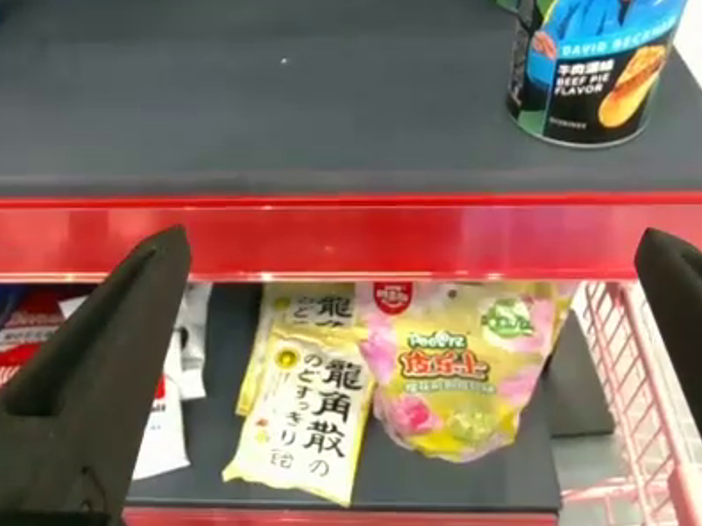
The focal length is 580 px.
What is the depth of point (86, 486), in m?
0.078
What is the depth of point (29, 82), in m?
0.327
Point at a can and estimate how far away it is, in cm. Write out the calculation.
Pixel: (603, 7)
Edges: (517, 30), (669, 50)
Span in pixels = sqrt((669 - 517)**2 + (50 - 30)**2) = 153 px
Physical span ~ 6.0 cm
Distance from the camera = focal length * physical span / span in pixels = 580 * 6.0 / 153 = 22.7 cm
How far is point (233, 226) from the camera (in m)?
0.257
